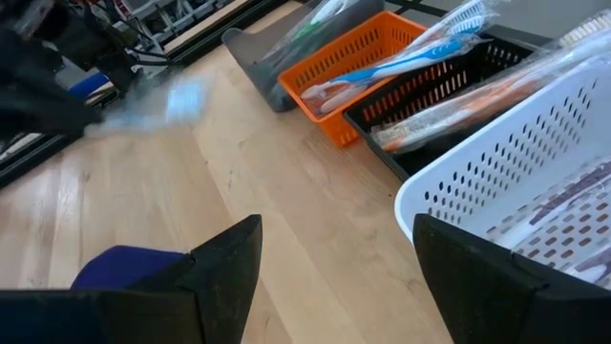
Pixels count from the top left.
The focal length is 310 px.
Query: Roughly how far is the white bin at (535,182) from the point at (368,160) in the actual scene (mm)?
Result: Just about 137mm.
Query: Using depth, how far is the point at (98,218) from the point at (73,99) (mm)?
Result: It comes to 245mm.
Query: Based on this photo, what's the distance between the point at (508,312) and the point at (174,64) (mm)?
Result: Just about 662mm.
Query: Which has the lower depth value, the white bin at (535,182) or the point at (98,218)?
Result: The white bin at (535,182) is closer.
